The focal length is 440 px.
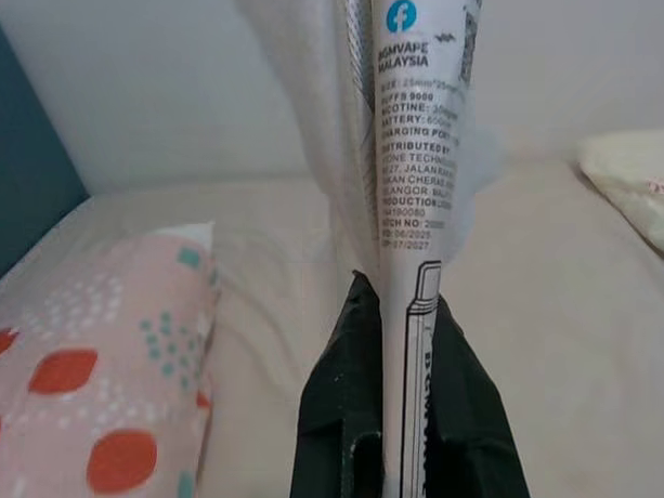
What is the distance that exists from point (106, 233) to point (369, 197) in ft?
3.320

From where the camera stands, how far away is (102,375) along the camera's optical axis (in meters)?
0.445

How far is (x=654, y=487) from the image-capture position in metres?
0.434

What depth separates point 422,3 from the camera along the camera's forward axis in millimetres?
60

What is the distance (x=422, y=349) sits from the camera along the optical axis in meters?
0.064

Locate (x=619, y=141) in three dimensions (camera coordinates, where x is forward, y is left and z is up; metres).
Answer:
(0.898, -0.590, 0.221)

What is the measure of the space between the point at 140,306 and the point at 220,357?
148 millimetres

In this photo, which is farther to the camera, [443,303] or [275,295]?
[275,295]

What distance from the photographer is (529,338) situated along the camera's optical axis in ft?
1.963

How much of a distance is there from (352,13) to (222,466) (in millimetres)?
539

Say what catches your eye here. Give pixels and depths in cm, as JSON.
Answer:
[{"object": "flat white printed wrapper", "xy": [417, 149], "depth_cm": 6.2}]

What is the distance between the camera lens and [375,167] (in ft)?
0.237

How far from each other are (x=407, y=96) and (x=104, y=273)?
609 mm

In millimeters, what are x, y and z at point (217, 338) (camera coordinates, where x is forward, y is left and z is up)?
(669, 171, -134)

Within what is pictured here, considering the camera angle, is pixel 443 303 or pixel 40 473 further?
pixel 40 473

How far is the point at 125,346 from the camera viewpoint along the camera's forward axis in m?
0.483

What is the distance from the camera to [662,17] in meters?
0.845

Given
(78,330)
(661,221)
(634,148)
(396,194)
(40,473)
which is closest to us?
(396,194)
